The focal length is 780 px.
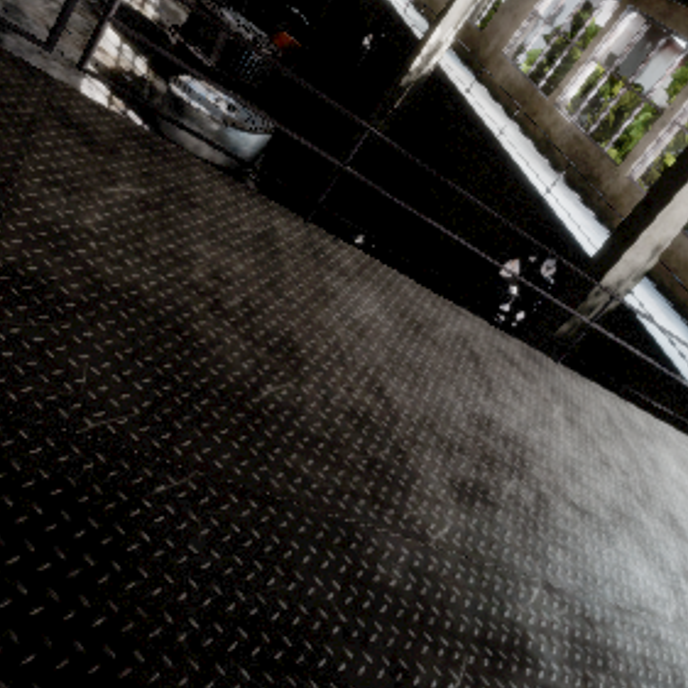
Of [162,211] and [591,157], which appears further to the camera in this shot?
[591,157]

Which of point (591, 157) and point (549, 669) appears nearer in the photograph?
point (549, 669)

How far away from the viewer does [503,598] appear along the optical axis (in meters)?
2.83

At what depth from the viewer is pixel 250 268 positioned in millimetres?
3857

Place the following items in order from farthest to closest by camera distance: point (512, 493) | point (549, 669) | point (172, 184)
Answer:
1. point (172, 184)
2. point (512, 493)
3. point (549, 669)

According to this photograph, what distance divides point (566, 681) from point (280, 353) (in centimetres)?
172

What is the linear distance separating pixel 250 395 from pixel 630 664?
186cm

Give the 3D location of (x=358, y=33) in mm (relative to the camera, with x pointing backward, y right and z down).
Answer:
(-33083, 910, -12241)

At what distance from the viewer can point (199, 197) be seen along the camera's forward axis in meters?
4.16

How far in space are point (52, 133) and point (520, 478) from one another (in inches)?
101

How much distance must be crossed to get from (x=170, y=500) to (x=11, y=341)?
66cm

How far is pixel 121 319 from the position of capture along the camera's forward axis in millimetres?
2922

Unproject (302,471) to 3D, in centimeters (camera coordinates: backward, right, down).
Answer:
(-278, -13, 45)

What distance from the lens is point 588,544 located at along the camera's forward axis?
11.8 ft

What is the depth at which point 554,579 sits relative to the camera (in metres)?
3.16

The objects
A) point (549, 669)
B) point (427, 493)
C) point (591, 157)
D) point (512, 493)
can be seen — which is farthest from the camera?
point (591, 157)

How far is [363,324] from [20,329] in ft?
6.07

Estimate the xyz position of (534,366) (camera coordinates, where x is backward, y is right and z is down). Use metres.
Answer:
(-5.28, 1.33, 0.16)

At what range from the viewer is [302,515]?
2.59m

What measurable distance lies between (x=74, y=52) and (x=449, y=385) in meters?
15.3

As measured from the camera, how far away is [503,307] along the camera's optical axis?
16939mm

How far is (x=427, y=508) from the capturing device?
3.04 metres

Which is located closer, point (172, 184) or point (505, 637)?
point (505, 637)
